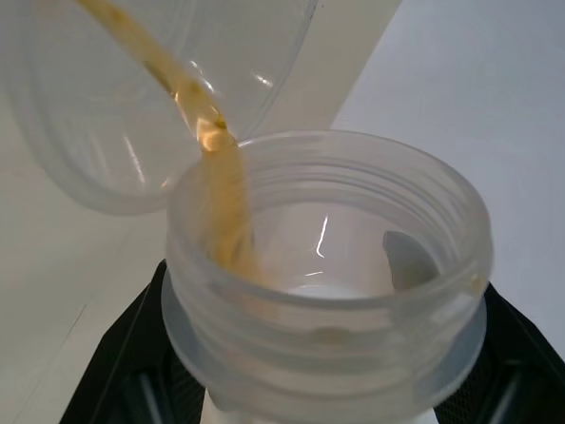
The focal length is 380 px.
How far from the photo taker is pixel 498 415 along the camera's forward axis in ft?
0.209

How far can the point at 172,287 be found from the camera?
0.072 m

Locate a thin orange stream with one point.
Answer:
(217, 189)

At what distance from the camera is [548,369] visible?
0.204 feet

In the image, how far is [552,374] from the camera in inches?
2.43

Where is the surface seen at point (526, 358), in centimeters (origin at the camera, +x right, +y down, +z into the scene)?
(4.2, 2.5, 6.4)

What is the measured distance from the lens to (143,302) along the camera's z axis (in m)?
0.069

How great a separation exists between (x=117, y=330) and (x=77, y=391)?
0.035ft

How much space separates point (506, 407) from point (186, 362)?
56 mm

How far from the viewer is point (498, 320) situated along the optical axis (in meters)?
0.070

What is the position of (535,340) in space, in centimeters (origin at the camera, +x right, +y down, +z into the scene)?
(4.6, 2.3, 6.7)

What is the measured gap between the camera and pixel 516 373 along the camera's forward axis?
0.063 meters

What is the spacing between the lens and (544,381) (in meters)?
0.062
